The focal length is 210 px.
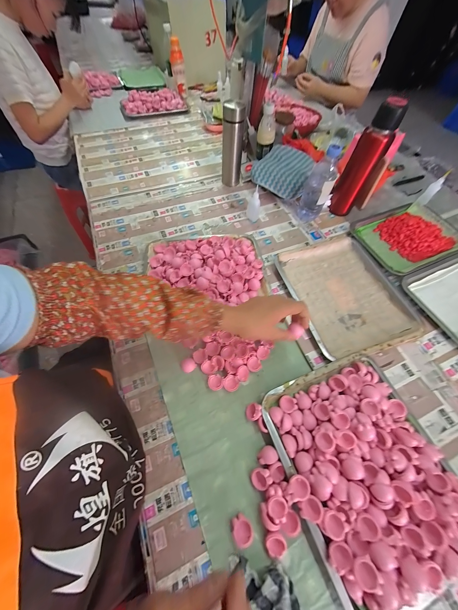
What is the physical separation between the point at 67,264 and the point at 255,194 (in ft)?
1.649

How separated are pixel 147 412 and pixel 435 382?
588mm

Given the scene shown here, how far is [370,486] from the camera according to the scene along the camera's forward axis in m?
0.320

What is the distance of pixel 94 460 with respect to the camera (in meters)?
0.248

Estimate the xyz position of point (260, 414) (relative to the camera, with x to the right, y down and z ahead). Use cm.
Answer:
(5.6, 19.4, 36.7)

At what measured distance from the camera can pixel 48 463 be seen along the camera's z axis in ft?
0.692

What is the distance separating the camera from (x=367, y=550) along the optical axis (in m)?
0.286

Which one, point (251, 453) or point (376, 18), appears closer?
point (251, 453)

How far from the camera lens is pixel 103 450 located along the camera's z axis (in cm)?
25.8

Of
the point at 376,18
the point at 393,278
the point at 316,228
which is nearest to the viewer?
the point at 393,278

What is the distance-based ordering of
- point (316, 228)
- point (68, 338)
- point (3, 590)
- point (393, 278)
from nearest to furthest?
point (3, 590), point (68, 338), point (393, 278), point (316, 228)

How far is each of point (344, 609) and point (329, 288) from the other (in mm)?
532

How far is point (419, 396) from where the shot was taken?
0.421 metres

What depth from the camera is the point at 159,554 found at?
0.298 meters

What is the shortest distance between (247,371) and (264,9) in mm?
854

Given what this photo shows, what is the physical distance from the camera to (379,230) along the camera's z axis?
0.644 metres

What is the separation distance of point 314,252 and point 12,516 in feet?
2.203

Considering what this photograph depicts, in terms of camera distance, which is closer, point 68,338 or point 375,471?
point 68,338

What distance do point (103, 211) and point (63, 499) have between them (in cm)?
69.1

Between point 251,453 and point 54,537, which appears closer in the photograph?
point 54,537

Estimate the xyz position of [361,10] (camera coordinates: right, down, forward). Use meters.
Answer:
(0.635, -1.416, 0.995)

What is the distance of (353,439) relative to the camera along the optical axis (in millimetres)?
335

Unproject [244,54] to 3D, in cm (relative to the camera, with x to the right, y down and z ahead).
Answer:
(4.6, -73.2, 60.6)
